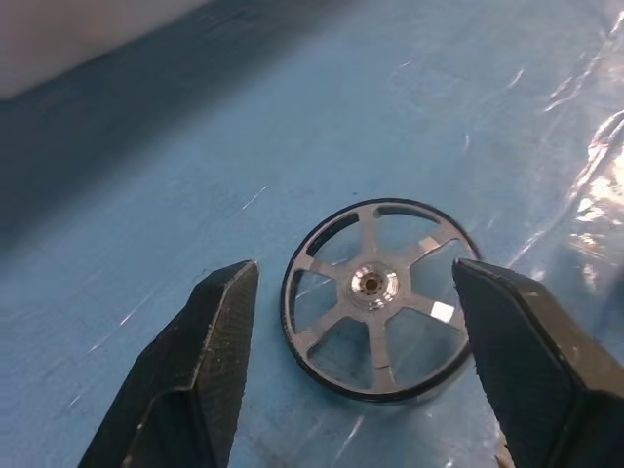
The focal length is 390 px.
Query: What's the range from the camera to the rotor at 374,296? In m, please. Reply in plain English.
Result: In camera coordinates, the rotor at 374,296 has a depth of 0.154 m.
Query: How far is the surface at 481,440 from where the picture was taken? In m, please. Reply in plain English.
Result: In camera coordinates, the surface at 481,440 has a depth of 0.137 m.
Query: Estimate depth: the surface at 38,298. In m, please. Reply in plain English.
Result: The distance from the camera to the surface at 38,298 is 0.214 m.
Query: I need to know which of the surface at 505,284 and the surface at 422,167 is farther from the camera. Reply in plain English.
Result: Given the surface at 505,284 and the surface at 422,167, the farther one from the lens is the surface at 422,167.
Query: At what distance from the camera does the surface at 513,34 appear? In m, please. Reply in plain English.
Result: Along the camera's viewing axis, the surface at 513,34 is 0.314 m out.
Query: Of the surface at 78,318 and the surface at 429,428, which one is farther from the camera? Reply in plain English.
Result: Of the surface at 429,428 and the surface at 78,318, the more distant from the viewpoint is the surface at 78,318.
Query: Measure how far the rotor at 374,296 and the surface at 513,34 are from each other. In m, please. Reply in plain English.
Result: In the real scene, the rotor at 374,296 and the surface at 513,34 are separated by 0.286 m, point to point.
